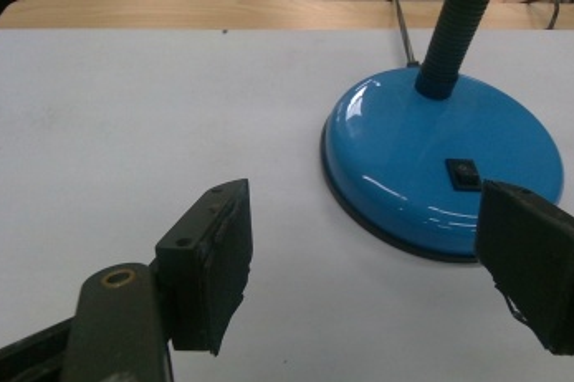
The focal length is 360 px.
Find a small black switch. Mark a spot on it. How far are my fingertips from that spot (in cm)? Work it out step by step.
Where the fingertips would meet: at (359, 205), depth ≈ 11.2 cm
Small black switch: at (465, 177), depth ≈ 18.2 cm
Forward = object depth - fingertip depth = 18.2 - 11.2 = 7.0 cm
Right of the fingertips ≈ 6.0 cm
Down from the fingertips ≈ -1.3 cm
Distance = sqrt(forward^2 + right^2 + down^2) = sqrt(7.0^2 + 6.0^2 + (-1.3)^2) = 9.3 cm
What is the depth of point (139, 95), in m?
0.240
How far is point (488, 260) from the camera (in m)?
0.099
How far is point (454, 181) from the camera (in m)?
0.181
